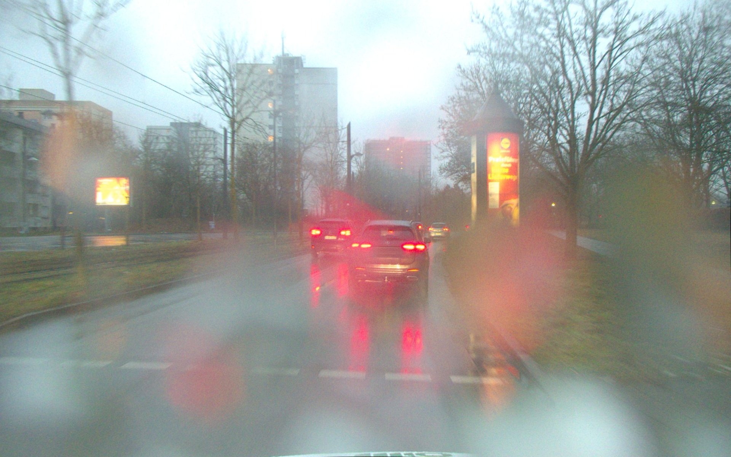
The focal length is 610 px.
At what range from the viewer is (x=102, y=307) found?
1087 cm

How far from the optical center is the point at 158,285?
1333cm

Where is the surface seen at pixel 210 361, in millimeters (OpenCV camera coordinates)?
(-1858, 1504, 7091)

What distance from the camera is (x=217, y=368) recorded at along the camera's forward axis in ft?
21.9

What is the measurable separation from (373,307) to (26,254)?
18377mm

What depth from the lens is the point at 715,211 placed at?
6000 centimetres

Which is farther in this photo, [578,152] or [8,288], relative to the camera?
[578,152]

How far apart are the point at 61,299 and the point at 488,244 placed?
11551mm

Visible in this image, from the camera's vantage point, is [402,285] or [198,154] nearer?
[402,285]

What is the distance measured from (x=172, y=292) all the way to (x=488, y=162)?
9633 mm

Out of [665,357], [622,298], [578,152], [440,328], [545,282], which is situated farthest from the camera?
[578,152]

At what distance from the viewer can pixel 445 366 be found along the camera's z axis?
12.8m

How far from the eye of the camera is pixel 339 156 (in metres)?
41.7

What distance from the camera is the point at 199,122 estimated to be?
4303cm

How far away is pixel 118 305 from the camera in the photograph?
11.2m

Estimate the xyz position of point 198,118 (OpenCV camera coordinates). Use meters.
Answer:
(-12.09, -7.07, 42.96)

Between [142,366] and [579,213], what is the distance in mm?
18989

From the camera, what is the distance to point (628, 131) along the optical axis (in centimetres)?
1999

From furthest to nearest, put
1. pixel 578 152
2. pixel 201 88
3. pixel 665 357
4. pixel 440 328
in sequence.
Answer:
pixel 578 152, pixel 201 88, pixel 440 328, pixel 665 357

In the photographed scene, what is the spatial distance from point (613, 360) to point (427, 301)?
20.7 ft

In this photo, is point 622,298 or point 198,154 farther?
point 198,154

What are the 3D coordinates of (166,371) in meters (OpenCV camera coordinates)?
(-2.20, 1.49, 6.58)

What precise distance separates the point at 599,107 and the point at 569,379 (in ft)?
52.2
